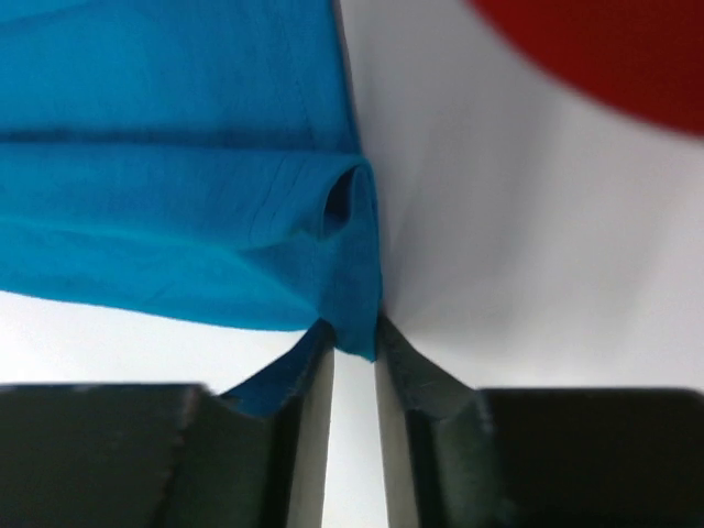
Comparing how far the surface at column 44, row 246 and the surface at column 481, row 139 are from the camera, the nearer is the surface at column 481, row 139.
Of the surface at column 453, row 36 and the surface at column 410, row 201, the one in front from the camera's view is the surface at column 453, row 36.
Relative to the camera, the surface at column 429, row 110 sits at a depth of 11.8 centimetres.
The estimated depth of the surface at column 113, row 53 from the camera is 11.9 centimetres.
